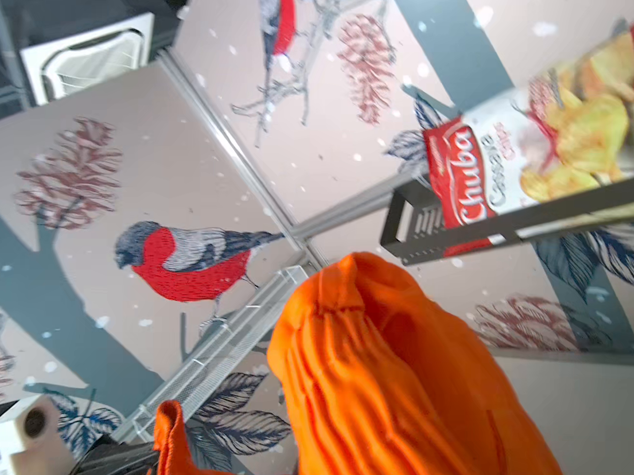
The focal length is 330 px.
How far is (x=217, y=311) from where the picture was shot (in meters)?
0.811

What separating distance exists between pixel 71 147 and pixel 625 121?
0.910m

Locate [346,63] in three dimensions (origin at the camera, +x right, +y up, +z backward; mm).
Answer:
(54, 290, -588)

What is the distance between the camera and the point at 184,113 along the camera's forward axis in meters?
0.857

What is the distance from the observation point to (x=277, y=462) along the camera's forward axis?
81.2 cm

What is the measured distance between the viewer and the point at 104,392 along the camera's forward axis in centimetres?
66.9

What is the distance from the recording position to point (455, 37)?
458 mm

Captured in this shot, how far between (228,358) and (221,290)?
16.5cm

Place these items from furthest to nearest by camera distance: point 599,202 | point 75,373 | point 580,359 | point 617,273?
point 75,373 > point 580,359 > point 617,273 > point 599,202

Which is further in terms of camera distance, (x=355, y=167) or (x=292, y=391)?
(x=355, y=167)

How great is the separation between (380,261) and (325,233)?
0.799 meters

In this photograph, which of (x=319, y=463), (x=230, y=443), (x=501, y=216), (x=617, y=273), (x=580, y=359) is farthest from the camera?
(x=230, y=443)

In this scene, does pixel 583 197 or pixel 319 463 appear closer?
pixel 319 463

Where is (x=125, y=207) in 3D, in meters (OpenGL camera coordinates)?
(-0.418, 0.060, -0.753)

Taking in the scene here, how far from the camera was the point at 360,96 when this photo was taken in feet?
1.989

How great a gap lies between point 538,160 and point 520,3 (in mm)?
192

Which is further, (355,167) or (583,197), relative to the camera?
(355,167)

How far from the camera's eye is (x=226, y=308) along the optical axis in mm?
823

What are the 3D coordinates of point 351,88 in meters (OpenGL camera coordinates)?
(0.066, 0.256, -0.607)

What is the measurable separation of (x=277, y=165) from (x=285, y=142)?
74mm

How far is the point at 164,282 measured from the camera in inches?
30.10

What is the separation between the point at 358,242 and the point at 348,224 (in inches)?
2.03

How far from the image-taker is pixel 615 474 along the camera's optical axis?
0.400 metres
